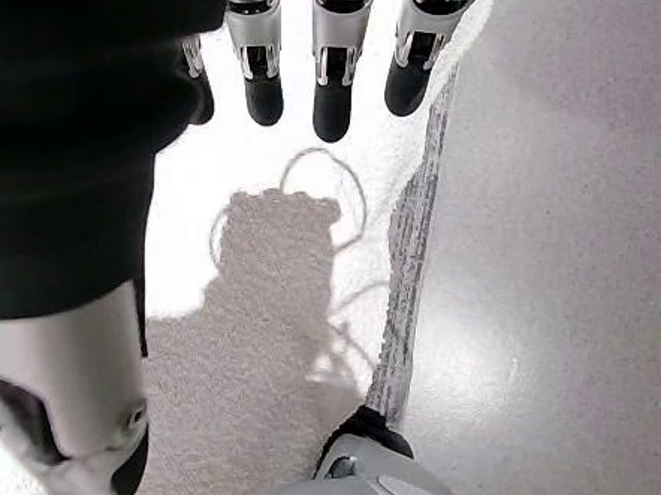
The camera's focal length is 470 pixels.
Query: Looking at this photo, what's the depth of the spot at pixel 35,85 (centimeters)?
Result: Around 4.3 centimeters.
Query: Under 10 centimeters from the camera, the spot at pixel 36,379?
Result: Yes.
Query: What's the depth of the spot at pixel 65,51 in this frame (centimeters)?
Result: Around 4.3 centimeters.
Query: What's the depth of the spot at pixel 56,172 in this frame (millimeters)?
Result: Around 48 millimeters.
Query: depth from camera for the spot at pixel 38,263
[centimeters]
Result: Around 5.3 centimeters.
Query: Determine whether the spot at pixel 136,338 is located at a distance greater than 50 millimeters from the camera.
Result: Yes.
